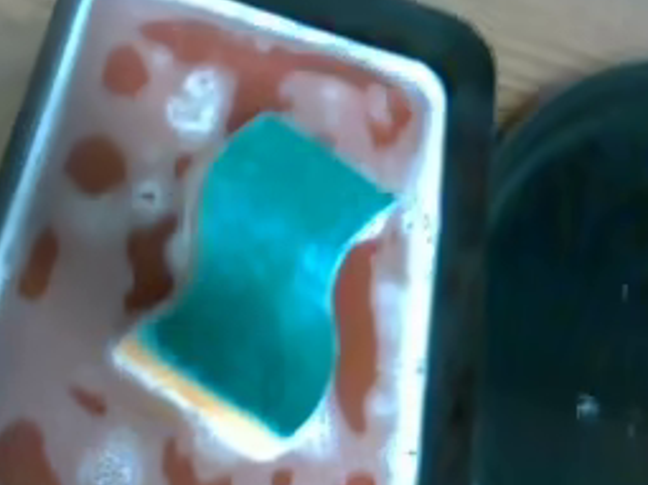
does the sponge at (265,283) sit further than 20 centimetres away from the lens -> Yes
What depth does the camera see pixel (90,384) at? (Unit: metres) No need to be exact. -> I'd say 0.28 metres.
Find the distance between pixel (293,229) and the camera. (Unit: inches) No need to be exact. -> The camera is 12 inches from pixel (293,229).
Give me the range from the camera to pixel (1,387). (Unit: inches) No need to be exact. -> Maybe 11 inches.
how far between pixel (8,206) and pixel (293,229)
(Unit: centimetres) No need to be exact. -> 11 centimetres
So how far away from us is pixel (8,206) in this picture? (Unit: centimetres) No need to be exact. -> Close to 29 centimetres.
